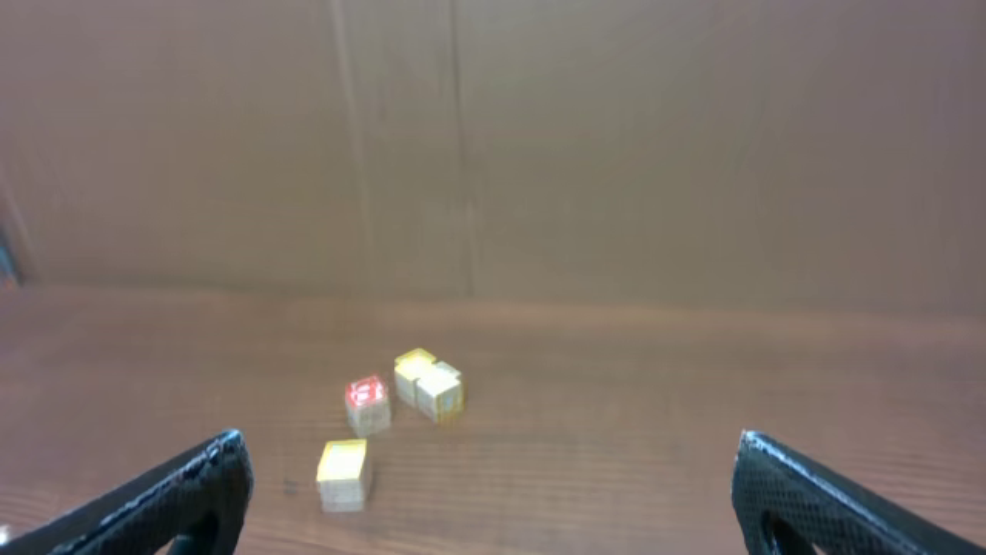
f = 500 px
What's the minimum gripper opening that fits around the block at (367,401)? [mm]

~34 millimeters

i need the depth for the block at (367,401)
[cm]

~42.0 centimeters

